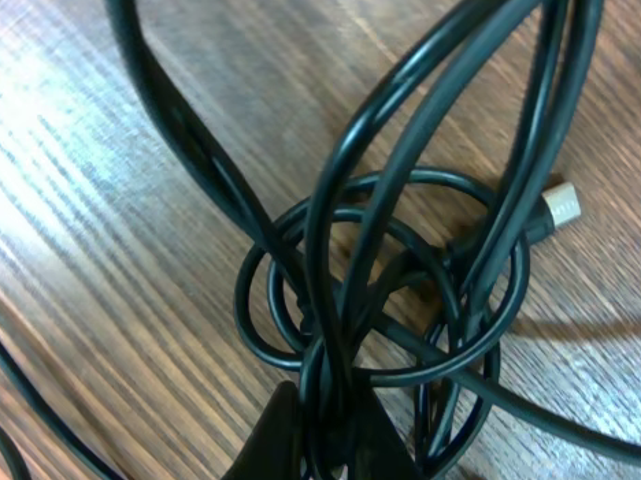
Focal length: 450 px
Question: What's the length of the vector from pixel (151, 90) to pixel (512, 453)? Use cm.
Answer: 11.4cm.

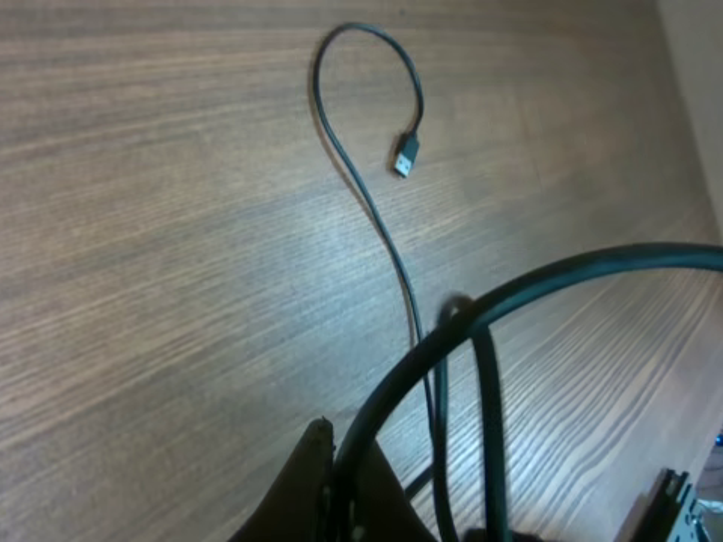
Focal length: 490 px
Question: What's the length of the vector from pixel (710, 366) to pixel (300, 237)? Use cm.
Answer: 65.1cm.

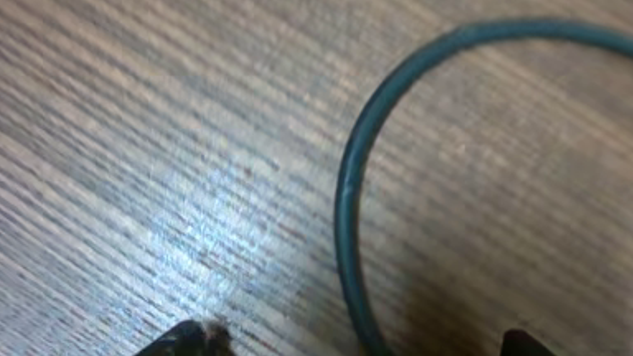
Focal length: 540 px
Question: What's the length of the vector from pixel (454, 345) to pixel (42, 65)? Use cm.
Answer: 10.6cm.

